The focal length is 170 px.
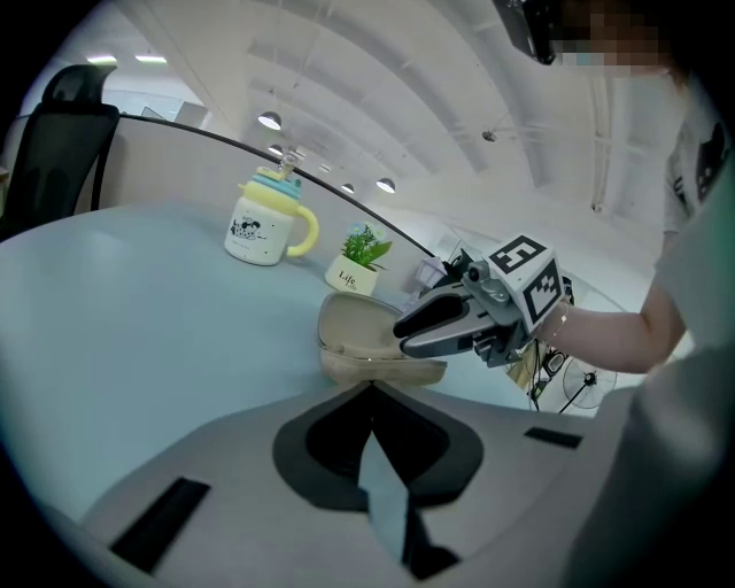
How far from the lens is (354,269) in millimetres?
390

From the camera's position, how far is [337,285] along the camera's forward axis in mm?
398

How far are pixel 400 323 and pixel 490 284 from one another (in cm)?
12.0

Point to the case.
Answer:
(354, 346)

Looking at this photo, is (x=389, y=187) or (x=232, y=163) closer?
(x=232, y=163)

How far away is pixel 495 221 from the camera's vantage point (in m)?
3.009

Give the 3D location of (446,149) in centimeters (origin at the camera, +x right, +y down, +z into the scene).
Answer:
(171.7, -324.4, 295.7)

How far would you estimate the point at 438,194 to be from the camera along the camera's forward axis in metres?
4.030

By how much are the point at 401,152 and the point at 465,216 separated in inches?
91.21

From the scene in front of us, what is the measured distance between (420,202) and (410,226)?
74.3 cm

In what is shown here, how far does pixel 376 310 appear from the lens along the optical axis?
25.5 cm

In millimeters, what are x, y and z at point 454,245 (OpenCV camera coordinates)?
(2658, -1588, 4932)

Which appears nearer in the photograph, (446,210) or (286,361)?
(286,361)

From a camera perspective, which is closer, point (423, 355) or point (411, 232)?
point (423, 355)

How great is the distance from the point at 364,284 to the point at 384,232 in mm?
128

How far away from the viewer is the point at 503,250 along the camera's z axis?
0.567 ft

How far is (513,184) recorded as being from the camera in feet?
8.574

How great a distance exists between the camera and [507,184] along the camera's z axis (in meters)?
2.715
